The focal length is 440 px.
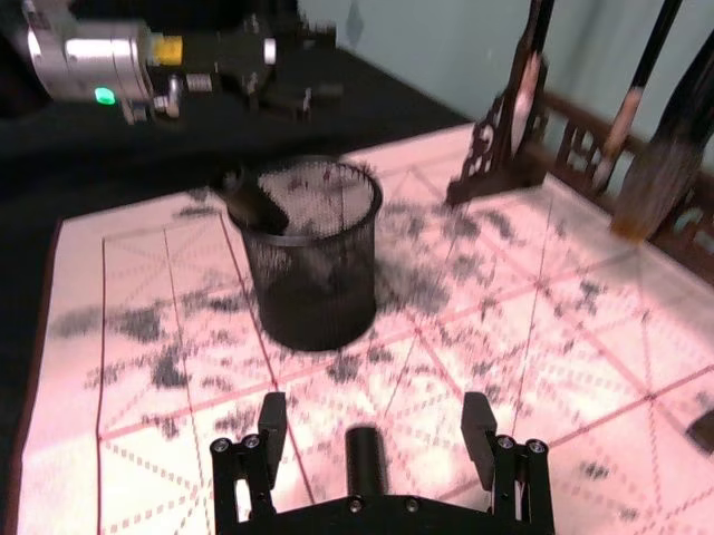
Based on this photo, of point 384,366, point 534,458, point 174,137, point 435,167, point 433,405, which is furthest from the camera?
point 174,137

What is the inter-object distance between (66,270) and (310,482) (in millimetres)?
314

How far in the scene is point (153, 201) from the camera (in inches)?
19.47

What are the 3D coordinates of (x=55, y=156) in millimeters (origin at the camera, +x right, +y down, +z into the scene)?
(-404, -151, 588)

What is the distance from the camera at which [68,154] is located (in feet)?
1.947

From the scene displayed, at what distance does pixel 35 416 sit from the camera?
0.289 meters

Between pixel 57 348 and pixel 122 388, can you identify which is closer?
pixel 122 388

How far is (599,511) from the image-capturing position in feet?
0.777

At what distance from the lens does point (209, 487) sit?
25.0 centimetres

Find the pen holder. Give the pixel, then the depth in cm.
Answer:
[316,250], 25.6 cm

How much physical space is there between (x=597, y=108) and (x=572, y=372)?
247mm

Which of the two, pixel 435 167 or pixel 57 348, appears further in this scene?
pixel 435 167

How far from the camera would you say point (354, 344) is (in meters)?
0.330

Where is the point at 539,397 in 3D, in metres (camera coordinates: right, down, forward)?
(0.124, 0.087, 0.293)

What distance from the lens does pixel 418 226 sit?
0.447m

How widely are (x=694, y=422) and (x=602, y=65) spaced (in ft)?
0.976

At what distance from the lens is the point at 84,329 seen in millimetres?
348

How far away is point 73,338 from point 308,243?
0.225m
